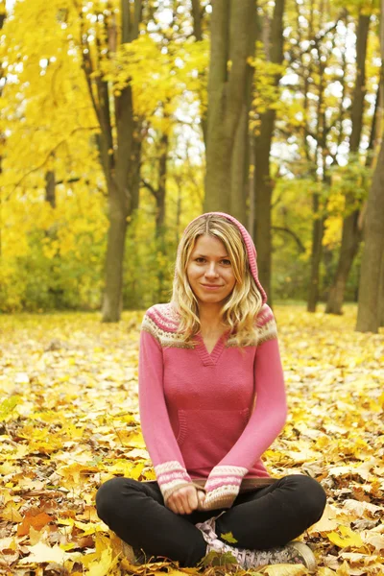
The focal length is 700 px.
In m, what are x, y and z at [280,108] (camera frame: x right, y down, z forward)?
(1.62, -3.28, 12.75)

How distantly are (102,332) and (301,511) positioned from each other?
10.6 meters

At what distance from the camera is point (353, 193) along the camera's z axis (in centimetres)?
1634

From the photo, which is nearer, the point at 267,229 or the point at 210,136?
the point at 210,136

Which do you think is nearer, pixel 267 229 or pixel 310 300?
pixel 267 229

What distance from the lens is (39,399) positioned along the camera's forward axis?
231 inches

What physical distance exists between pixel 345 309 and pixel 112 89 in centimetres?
1373

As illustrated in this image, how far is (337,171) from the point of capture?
15.8m

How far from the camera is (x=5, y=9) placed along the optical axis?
12.9m

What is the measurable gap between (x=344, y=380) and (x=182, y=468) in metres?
4.50

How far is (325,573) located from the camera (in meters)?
2.56

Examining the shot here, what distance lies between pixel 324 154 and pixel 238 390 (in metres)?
17.0

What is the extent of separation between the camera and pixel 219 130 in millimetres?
9188

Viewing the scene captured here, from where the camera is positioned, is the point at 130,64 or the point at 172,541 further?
the point at 130,64

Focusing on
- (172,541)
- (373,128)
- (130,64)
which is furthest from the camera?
(373,128)

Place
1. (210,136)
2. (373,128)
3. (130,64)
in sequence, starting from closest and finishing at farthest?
(210,136) → (130,64) → (373,128)

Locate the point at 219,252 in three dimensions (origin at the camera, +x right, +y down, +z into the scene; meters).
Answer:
(0.11, -0.15, 2.91)

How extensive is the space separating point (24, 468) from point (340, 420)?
242cm

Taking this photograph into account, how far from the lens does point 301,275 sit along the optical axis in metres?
34.8

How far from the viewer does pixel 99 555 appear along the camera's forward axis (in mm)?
2627

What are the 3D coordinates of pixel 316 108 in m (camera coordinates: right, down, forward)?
(3.95, -5.69, 22.23)

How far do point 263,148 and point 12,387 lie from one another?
8978 millimetres

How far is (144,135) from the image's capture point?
20484mm
